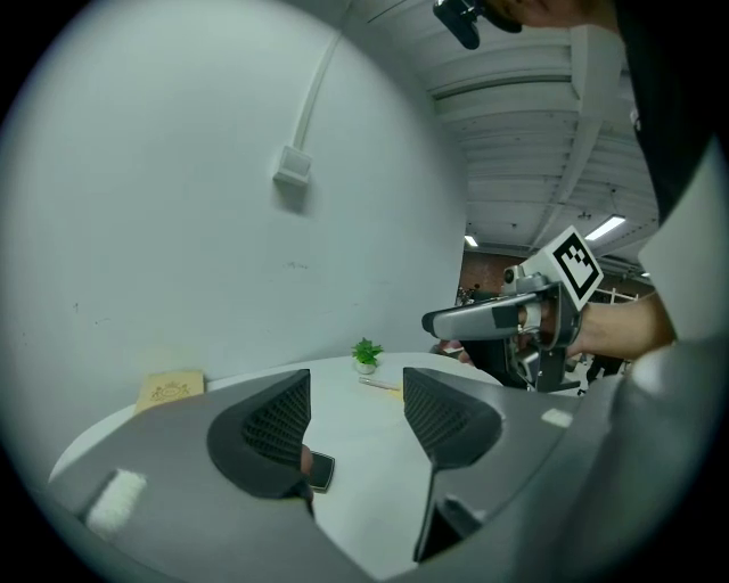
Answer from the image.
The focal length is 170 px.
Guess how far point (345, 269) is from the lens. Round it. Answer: 62 centimeters
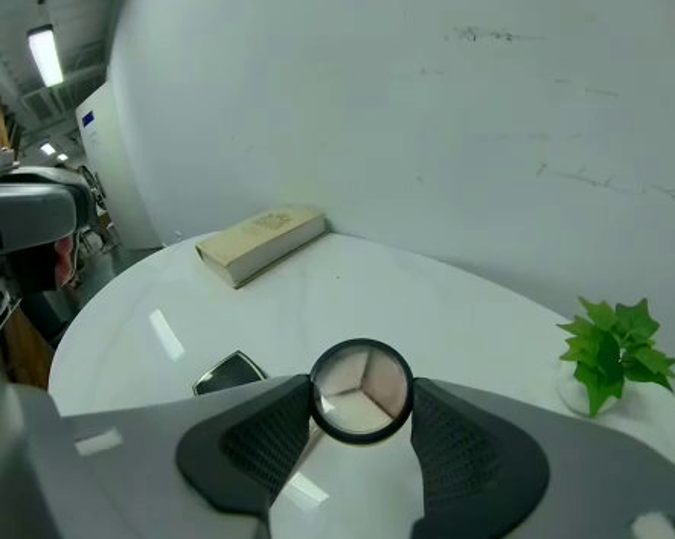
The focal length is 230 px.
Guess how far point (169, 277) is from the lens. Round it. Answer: 43 centimeters
